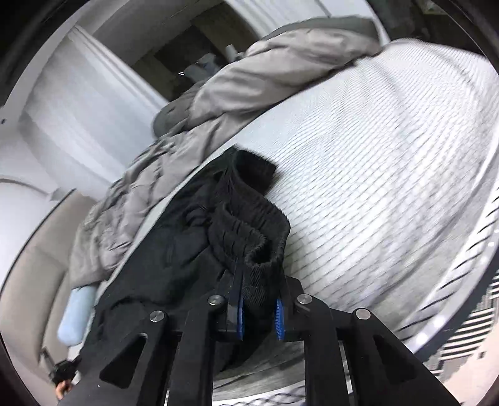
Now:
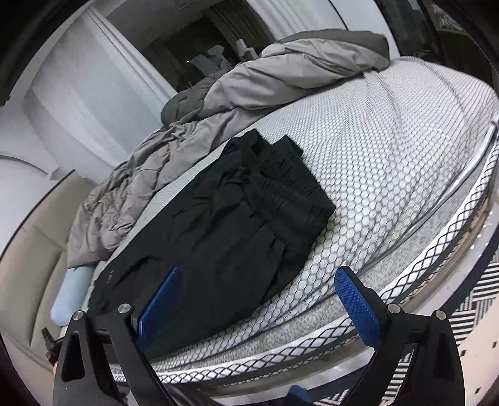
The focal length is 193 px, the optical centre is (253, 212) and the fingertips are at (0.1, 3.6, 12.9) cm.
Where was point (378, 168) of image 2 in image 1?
[382, 169]
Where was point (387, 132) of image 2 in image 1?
[389, 121]
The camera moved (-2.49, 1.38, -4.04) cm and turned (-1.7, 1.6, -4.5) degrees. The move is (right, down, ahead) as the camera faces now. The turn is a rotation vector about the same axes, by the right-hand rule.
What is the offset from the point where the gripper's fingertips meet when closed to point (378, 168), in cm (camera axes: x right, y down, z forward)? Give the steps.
In image 1: (382, 169)
Lens distortion: too large to triangulate
Estimated depth ≈ 17.9 cm
Right of the camera ≈ 14.0 cm
Down from the camera ≈ -5.0 cm
Offset = (right, down, depth) − fingertips = (14.0, -5.0, 17.9) − (0.1, 3.6, 12.9) = (13.9, -8.6, 5.0) cm
Between the fingers? no
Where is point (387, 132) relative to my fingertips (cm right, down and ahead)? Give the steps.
In image 1: (389, 121)
Lens distortion: too large to triangulate
Estimated depth ≈ 19.5 cm
Right of the camera ≈ 18.0 cm
Down from the camera ≈ -10.8 cm
Offset = (right, down, depth) − fingertips = (18.0, -10.8, 19.5) − (0.1, 3.6, 12.9) = (17.9, -14.4, 6.6) cm
Between the fingers? no
